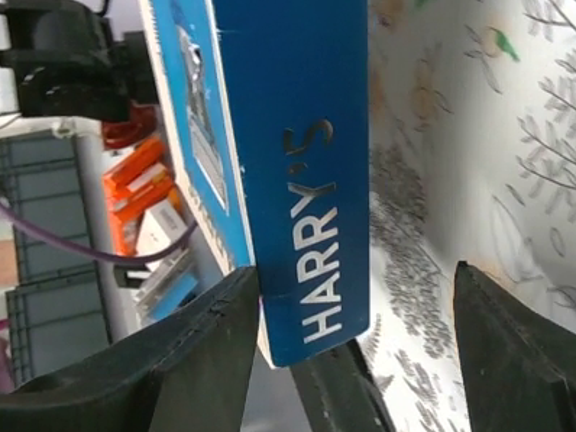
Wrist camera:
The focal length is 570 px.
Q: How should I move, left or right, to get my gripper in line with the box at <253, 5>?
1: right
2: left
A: 2
